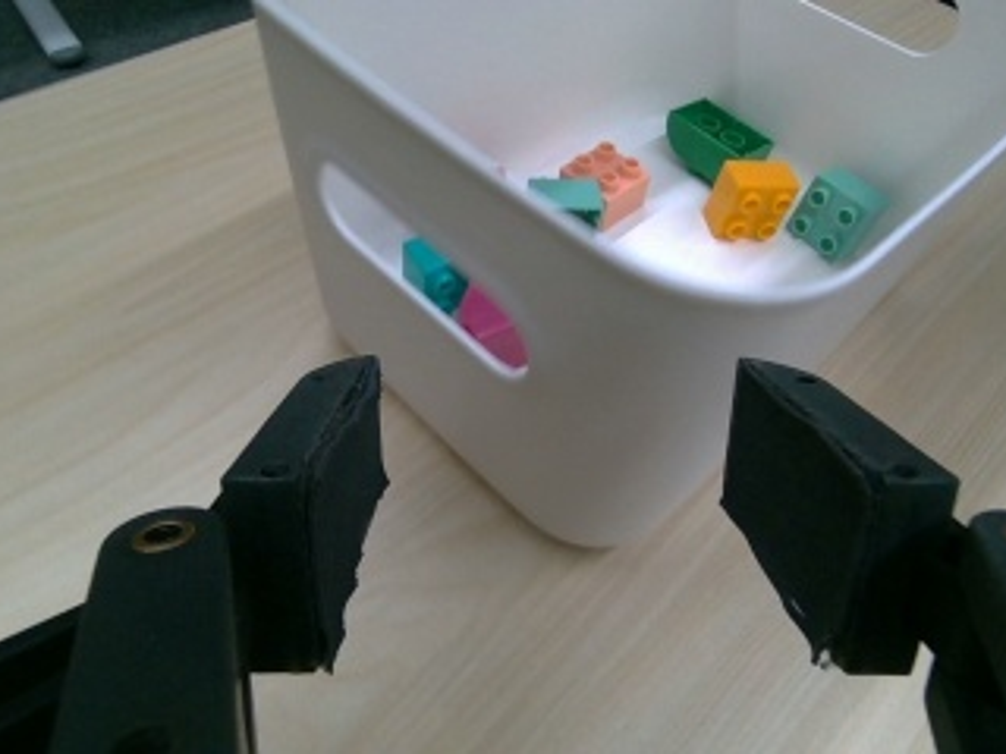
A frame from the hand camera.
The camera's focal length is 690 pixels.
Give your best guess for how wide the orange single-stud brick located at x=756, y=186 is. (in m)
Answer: Somewhere near 0.038 m.
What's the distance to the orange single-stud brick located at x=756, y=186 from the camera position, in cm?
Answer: Approximately 31.0 cm.
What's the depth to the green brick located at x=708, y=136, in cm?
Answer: Approximately 34.3 cm.
